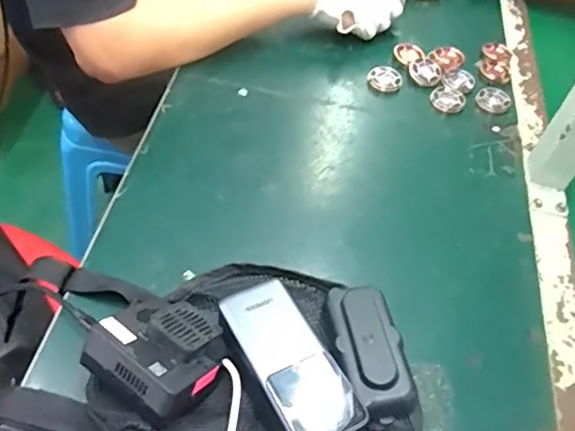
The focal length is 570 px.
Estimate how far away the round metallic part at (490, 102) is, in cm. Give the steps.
Edges: (474, 100), (511, 100)
Real size ≈ 4.4 cm
Size in the image = 511 - 474 = 37 px
Distance = focal length × real size / size in the image = 570 × 4.4 / 37 = 67.8 cm
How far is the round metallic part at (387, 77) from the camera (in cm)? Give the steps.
Edges: (366, 79), (402, 79)
Real size ≈ 4.4 cm
Size in the image = 402 - 366 = 36 px
Distance = focal length × real size / size in the image = 570 × 4.4 / 36 = 69.7 cm
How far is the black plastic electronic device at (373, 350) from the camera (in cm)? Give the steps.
Edges: (372, 287), (413, 429)
Real size ≈ 11.2 cm
Size in the image = √((413 - 372)² + (429 - 287)²) = 148 px
Distance = focal length × real size / size in the image = 570 × 11.2 / 148 = 43.1 cm
